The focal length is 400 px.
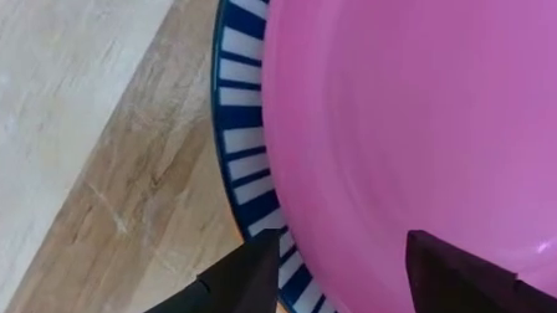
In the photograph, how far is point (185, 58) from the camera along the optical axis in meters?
0.138

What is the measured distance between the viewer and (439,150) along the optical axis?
0.138 m

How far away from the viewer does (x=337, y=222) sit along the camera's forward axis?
124mm

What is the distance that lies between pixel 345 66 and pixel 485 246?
0.085 m

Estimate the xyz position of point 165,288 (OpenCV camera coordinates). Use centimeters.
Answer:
(-3.9, 4.6, 14.0)

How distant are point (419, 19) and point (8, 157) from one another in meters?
0.138

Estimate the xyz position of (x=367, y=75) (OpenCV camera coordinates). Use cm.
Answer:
(2.9, -2.6, 13.1)

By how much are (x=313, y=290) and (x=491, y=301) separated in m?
0.063

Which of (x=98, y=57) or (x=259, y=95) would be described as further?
(x=98, y=57)

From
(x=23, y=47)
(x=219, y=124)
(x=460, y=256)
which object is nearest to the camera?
(x=460, y=256)

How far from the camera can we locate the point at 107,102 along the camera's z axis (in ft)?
0.438

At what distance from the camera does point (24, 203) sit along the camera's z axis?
0.426ft

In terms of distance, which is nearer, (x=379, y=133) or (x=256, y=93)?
(x=256, y=93)

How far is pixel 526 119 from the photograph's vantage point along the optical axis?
14.4cm

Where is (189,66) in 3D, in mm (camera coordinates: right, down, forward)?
(-29, -30, 138)

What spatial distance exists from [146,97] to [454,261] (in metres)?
0.106

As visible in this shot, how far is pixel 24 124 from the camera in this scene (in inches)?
5.07

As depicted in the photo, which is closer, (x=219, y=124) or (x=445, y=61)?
(x=219, y=124)

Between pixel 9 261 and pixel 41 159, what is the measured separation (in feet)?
0.111

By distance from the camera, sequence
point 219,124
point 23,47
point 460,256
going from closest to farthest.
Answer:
point 460,256
point 219,124
point 23,47

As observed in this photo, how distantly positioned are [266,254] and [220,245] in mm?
61

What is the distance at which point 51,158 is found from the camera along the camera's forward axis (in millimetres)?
131

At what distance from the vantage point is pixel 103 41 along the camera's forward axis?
0.132 m
